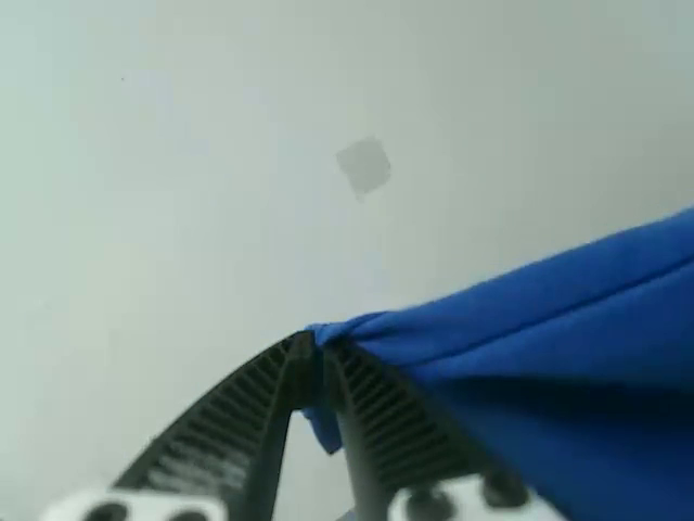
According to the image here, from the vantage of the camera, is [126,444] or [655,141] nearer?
[126,444]

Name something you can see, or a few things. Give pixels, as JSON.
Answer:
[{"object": "blue shirt", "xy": [499, 326]}]

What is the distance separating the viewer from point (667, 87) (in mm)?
665

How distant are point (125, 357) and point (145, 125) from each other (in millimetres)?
277

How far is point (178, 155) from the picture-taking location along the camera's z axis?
23.08 inches

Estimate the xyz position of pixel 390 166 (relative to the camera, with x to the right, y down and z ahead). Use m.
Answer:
(0.058, -0.120, 0.618)

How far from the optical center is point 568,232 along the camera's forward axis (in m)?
0.67

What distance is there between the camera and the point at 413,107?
0.61m

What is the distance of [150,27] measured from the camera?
577 millimetres

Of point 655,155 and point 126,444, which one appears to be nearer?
point 126,444

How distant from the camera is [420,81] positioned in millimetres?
604

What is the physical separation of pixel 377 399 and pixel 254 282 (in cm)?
51.3

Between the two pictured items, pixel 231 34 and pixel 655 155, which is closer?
pixel 231 34

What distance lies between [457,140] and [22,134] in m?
0.52

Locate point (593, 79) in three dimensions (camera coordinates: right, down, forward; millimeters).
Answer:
(326, -238, 644)

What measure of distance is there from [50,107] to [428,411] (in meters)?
0.63

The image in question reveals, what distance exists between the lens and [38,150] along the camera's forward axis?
1.875ft

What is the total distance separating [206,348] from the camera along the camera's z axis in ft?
1.97
